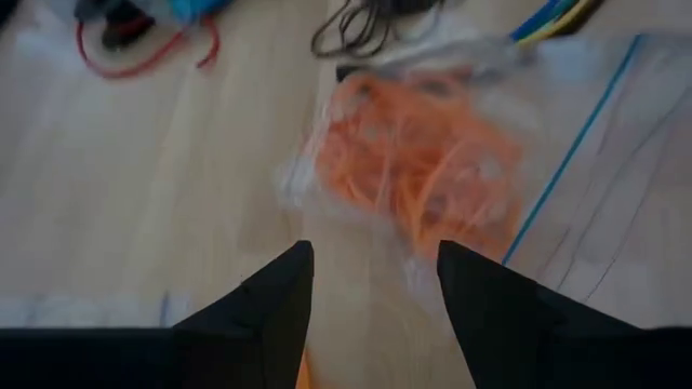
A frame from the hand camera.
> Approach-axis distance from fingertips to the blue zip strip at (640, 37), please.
~13.1 centimeters
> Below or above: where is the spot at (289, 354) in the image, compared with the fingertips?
below
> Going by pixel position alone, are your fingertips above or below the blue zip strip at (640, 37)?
below
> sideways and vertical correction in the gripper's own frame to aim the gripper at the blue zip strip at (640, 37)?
right: 16.4 centimeters, up: 7.5 centimeters
